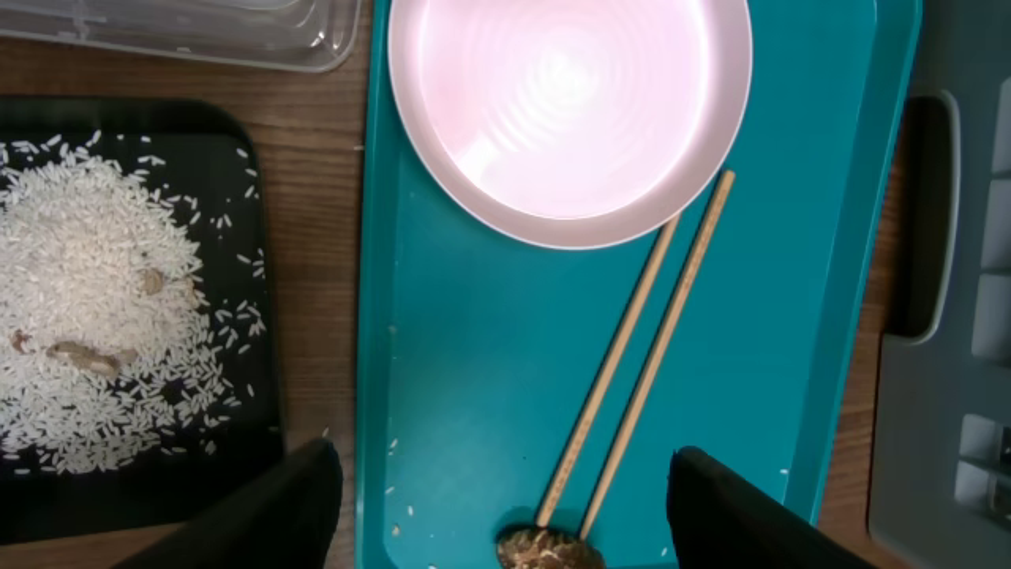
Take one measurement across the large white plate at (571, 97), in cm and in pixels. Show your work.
Physical span ≈ 17.4 cm
Edges: (405, 124), (740, 124)
Apparent span = 740 − 405 = 335 px
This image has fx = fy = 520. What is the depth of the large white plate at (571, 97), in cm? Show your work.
Distance from the camera = focal length × physical span / apparent span = 520 × 17.4 / 335 = 27.0 cm
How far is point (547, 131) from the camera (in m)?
0.27
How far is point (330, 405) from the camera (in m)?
0.28
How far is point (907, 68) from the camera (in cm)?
29.6
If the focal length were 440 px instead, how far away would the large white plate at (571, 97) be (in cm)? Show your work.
Distance from the camera = focal length × physical span / apparent span = 440 × 17.4 / 335 = 22.9 cm
